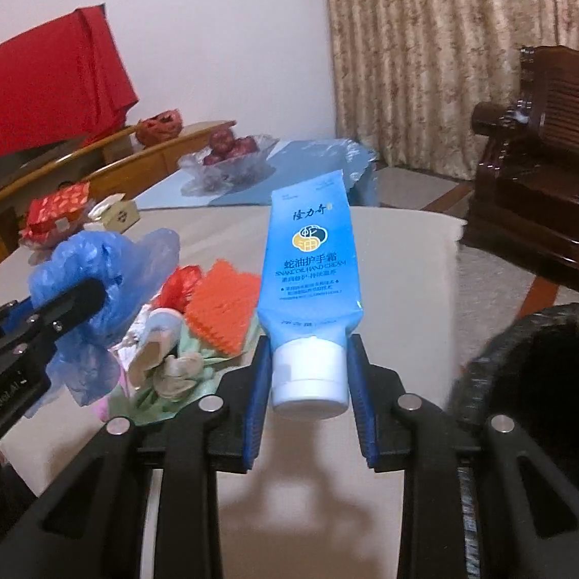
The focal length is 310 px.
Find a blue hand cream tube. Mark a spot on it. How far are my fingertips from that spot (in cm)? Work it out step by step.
Where the fingertips would meet: pixel (311, 349), depth ≈ 12.9 cm
Blue hand cream tube: pixel (309, 308), depth ≈ 12.9 cm
Forward = object depth - fingertip depth = 12.9 - 12.9 = 0.0 cm
Right of the fingertips ≈ -0.1 cm
Down from the fingertips ≈ -1.8 cm
Distance = sqrt(forward^2 + right^2 + down^2) = sqrt(0.0^2 + (-0.1)^2 + (-1.8)^2) = 1.8 cm
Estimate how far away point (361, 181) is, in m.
1.057
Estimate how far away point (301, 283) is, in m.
0.139
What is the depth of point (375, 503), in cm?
17.1
